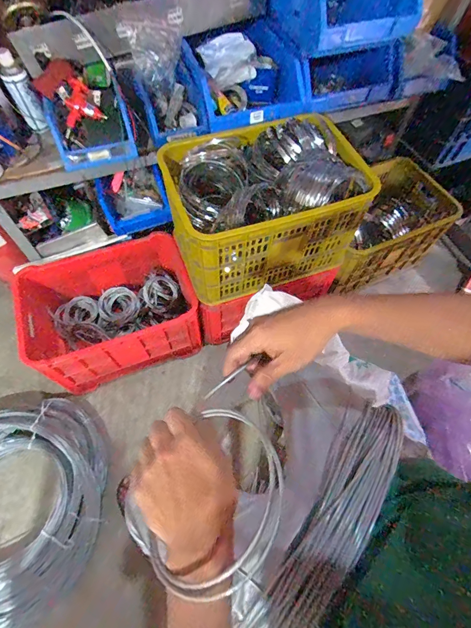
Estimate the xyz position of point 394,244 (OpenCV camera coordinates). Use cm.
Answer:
(58.6, -25.7, 120.1)

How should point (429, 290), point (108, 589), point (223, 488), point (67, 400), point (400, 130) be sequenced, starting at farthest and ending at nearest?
point (429, 290) > point (400, 130) > point (67, 400) > point (108, 589) > point (223, 488)

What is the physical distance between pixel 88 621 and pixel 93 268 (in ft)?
3.549

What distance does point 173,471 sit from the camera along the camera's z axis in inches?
11.90

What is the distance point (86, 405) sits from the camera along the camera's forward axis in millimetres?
1198

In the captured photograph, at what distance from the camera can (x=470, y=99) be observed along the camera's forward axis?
1.147 metres

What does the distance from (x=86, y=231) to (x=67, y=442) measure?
73.9 cm

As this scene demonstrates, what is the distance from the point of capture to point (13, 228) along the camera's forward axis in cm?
106.1

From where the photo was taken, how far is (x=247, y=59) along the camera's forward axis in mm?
898

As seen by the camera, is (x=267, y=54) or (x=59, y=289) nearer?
(x=267, y=54)

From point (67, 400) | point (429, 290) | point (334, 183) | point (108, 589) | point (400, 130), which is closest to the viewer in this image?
point (334, 183)

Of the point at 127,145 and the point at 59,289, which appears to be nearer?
the point at 127,145

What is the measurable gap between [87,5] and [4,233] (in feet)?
2.295

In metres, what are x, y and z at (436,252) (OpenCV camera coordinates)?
(0.877, -0.270, 1.424)

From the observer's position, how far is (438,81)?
1.003 metres

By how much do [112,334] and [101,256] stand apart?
0.967 ft

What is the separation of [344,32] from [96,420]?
1.411 meters

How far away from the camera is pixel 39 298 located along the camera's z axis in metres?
1.180

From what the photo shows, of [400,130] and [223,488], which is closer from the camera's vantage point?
[223,488]

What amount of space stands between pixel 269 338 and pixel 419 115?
1.290 m

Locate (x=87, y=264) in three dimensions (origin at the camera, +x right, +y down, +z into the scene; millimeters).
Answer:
(-550, -183, 1218)

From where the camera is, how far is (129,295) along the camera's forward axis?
1291 mm

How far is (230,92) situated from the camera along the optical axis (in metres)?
0.990
